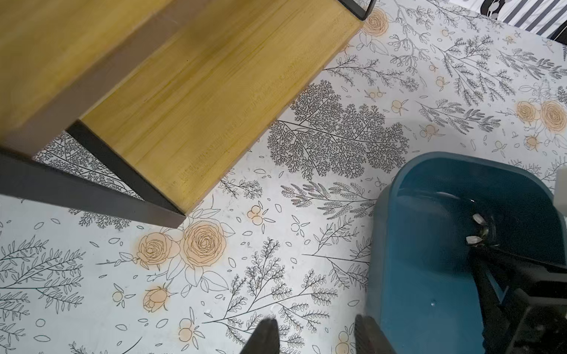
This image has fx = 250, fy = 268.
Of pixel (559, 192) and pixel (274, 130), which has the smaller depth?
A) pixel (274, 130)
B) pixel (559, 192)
B
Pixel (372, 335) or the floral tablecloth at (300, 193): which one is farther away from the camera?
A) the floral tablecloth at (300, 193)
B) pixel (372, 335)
A
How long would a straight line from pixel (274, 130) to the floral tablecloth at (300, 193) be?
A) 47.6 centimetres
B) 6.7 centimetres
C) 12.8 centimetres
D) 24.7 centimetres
B
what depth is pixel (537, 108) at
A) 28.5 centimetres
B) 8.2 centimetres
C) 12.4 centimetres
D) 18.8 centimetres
A
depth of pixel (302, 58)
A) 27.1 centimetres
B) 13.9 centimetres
A
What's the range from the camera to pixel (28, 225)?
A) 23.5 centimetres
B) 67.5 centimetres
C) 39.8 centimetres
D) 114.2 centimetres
A
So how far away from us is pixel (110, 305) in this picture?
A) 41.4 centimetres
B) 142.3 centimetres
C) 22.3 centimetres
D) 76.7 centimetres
C
